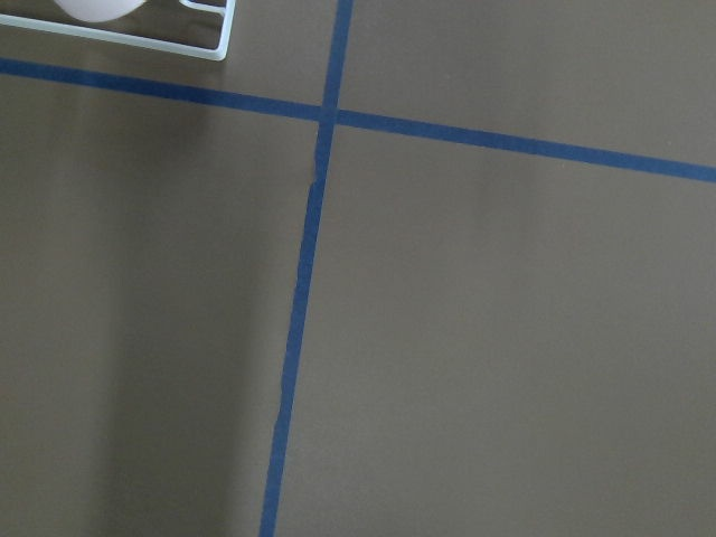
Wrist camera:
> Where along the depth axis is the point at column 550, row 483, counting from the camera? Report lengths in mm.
About 350 mm
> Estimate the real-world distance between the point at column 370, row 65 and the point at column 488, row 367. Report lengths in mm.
About 212 mm
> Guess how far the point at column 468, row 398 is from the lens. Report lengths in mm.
About 346 mm
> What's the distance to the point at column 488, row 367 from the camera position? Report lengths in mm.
About 345 mm
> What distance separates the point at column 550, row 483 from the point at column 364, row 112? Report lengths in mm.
About 278 mm
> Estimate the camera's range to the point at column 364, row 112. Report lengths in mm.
About 335 mm
